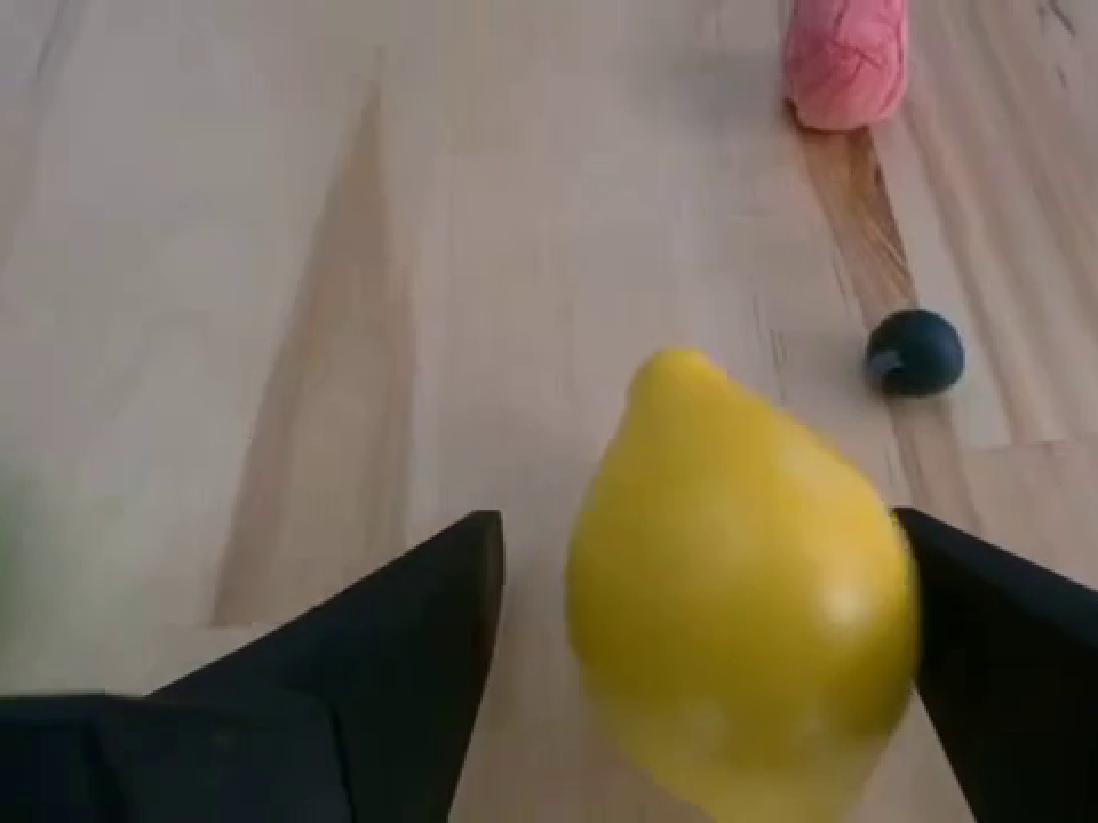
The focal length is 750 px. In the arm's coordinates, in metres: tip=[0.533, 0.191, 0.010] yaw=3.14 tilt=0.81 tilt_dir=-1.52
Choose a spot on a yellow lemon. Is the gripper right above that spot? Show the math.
Yellow lemon: at (735, 606)
Going straight down, the gripper lands at: (705, 541)
Error right in the picture ≈ 0.001 m
Error up in the picture ≈ -0.016 m
Picture right, in the arm's axes = (cos(yaw), sin(yaw)) = (cos(3.14), sin(3.14)) = (-1.000, 0.002)
Picture up, in the arm's axes = (-sin(yaw), cos(yaw)) = (-0.002, -1.000)
Move = error right × picture right + error up × picture up = 0.001 × (-1.000, 0.002) + (-0.016) × (-0.002, -1.000) = (-0.001, 0.016) m
Target = tip + move = (0.533, 0.191) + (-0.001, 0.016) = (0.532, 0.207) m
Distance to move = √((-0.001)² + 0.016²) = 0.016 m
Lined up (within 0.02 m)? 0.016 < 0.02, so yes
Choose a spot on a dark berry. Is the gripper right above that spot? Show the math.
Dark berry: at (916, 353)
Going straight down, the gripper lands at: (705, 541)
Error right in the picture ≈ 0.036 m
Error up in the picture ≈ 0.032 m
Picture right, in the arm's axes = (cos(yaw), sin(yaw)) = (cos(3.14), sin(3.14)) = (-1.000, 0.002)
Picture up, in the arm's axes = (-sin(yaw), cos(yaw)) = (-0.002, -1.000)
Move = error right × picture right + error up × picture up = 0.036 × (-1.000, 0.002) + 0.032 × (-0.002, -1.000) = (-0.036, -0.032) m
Target = tip + move = (0.533, 0.191) + (-0.036, -0.032) = (0.497, 0.159) m
Distance to move = √((-0.036)² + (-0.032)²) = 0.048 m
Lined up (within 0.02 m)? 0.048 ≥ 0.02, so no
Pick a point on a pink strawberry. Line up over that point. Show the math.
Pink strawberry: at (847, 58)
Going straight down, the gripper lands at: (705, 541)
Error right in the picture ≈ 0.030 m
Error up in the picture ≈ 0.092 m
Picture right, in the arm's axes = (cos(yaw), sin(yaw)) = (cos(3.14), sin(3.14)) = (-1.000, 0.002)
Picture up, in the arm's axes = (-sin(yaw), cos(yaw)) = (-0.002, -1.000)
Move = error right × picture right + error up × picture up = 0.030 × (-1.000, 0.002) + 0.092 × (-0.002, -1.000) = (-0.030, -0.092) m
Target = tip + move = (0.533, 0.191) + (-0.030, -0.092) = (0.503, 0.099) m
Distance to move = √((-0.030)² + (-0.092)²) = 0.097 m
Lined up before moving (within 0.02 m)? 0.097 ≥ 0.02, so no
